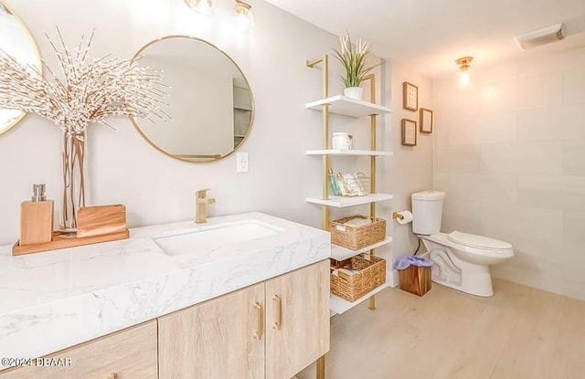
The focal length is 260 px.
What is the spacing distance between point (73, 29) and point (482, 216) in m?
3.50

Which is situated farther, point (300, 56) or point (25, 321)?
point (300, 56)

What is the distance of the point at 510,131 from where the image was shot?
2586 millimetres

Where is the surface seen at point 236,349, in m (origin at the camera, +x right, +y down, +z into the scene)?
(-0.19, 0.54, 0.88)

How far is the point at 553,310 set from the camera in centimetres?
212

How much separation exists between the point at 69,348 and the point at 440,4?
2333mm

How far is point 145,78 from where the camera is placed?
119 cm

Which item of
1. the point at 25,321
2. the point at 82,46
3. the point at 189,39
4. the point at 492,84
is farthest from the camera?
the point at 492,84

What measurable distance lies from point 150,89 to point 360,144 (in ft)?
5.45

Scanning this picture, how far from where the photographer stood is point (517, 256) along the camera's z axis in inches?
102

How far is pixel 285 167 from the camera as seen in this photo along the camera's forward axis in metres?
1.75

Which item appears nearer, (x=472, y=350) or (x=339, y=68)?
(x=472, y=350)

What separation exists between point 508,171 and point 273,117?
2474mm

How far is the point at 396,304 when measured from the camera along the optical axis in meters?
2.22

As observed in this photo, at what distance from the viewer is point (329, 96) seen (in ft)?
6.59

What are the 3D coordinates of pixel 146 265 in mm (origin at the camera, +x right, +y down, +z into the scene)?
(-420, 218, 755)

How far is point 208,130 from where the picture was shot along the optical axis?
1.42 metres

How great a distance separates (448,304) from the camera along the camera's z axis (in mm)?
2213

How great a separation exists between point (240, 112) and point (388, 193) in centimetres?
161

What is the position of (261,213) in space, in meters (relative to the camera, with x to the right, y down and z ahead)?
(-0.19, 0.15, 1.61)

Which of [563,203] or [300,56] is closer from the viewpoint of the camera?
[300,56]

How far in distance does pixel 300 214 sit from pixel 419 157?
178 cm

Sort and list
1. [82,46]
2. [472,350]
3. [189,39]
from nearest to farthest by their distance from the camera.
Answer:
1. [82,46]
2. [189,39]
3. [472,350]
